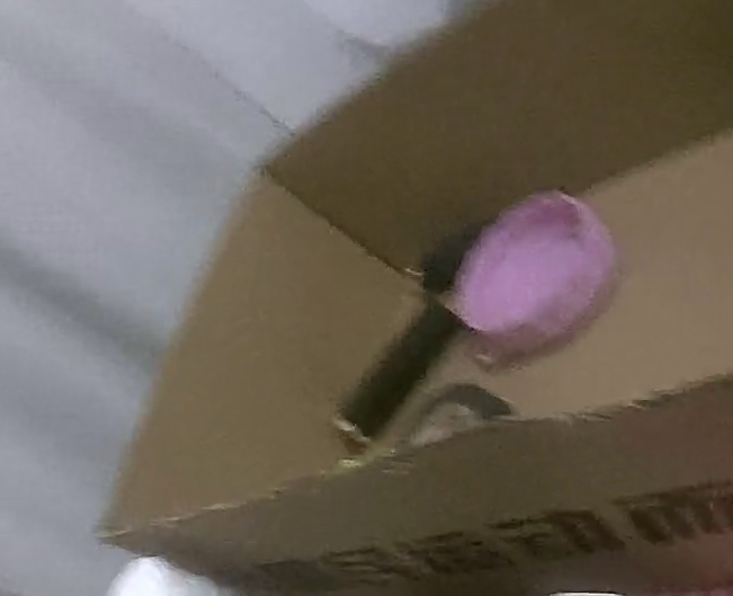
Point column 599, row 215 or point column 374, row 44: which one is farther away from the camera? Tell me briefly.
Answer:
point column 374, row 44
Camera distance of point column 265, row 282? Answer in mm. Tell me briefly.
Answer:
About 419 millimeters from the camera.
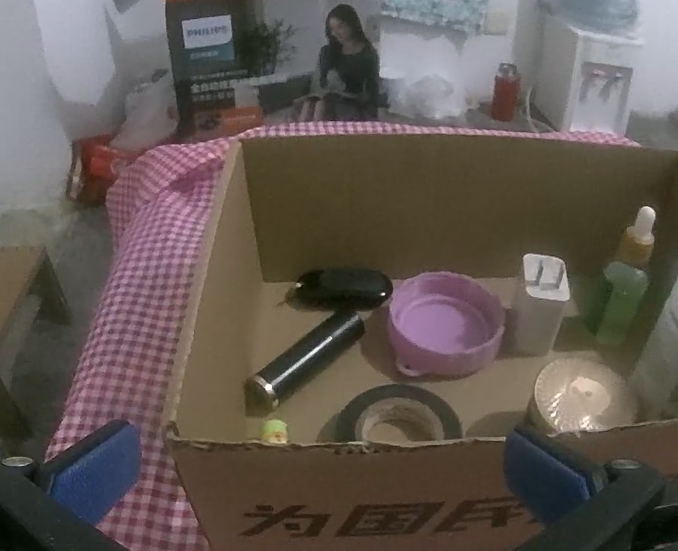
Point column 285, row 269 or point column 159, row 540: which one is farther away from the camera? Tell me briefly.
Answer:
point column 285, row 269
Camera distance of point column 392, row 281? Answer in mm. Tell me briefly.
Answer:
About 401 millimeters from the camera.
